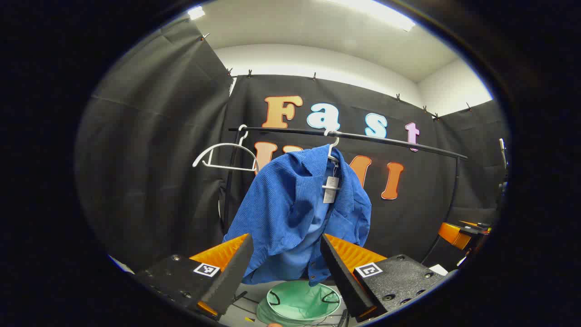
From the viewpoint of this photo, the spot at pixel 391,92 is 917 millimetres away.
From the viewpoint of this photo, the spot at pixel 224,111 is 911 millimetres away.
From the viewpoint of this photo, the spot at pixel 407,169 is 841 millimetres away.
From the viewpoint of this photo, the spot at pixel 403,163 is 846 millimetres away.
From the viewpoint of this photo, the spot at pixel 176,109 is 503 millimetres away.
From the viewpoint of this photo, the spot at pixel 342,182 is 401 millimetres away.
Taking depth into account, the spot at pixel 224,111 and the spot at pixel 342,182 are 956 millimetres apart.
